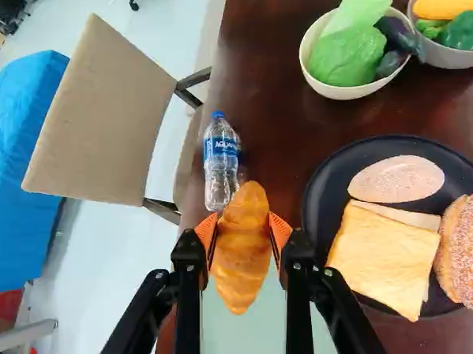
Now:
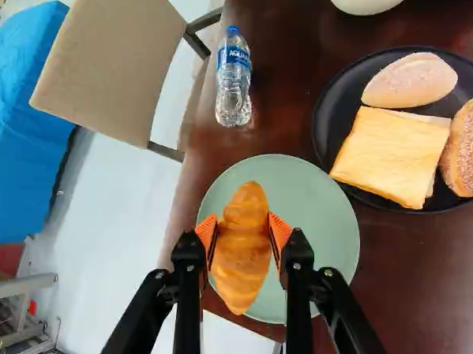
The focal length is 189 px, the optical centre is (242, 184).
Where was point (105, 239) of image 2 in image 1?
[104, 282]
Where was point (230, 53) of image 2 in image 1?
[216, 144]
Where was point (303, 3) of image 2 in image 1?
[285, 83]
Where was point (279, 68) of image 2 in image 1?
[266, 149]
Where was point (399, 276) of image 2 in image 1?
out of view
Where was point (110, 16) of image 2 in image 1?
[101, 89]
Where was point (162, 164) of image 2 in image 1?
hidden
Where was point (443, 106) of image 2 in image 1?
[431, 201]
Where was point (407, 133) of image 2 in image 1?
[398, 238]
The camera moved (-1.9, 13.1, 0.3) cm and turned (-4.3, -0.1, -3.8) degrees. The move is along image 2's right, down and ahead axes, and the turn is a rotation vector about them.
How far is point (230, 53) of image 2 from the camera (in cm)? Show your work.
In image 1: (216, 144)
Lens distortion: small
Corrected for the turn = (216, 144) rotated by (4.3, 0.1, 3.8) degrees = (219, 127)
Parallax in y = 127 - 53 = 74 px
Pixels from centre = 127 - 184 = -57 px
Depth = (focal length · move down - pixels from centre · move ahead) / parallax = (189 · 13.1 - (-57) · 0.3) / 74 = (2475.9 - (-17.1)) / 74 = 2493 / 74 = 33.7 cm
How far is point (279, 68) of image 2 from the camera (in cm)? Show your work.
In image 1: (266, 149)
Lens distortion: small
Corrected for the turn = (266, 149) rotated by (4.3, 0.1, 3.8) degrees = (270, 136)
Parallax in y = 136 - 68 = 68 px
Pixels from centre = 136 - 184 = -48 px
Depth = (focal length · move down - pixels from centre · move ahead) / parallax = (189 · 13.1 - (-48) · 0.3) / 68 = (2475.9 - (-14.4)) / 68 = 2490.3 / 68 = 36.6 cm
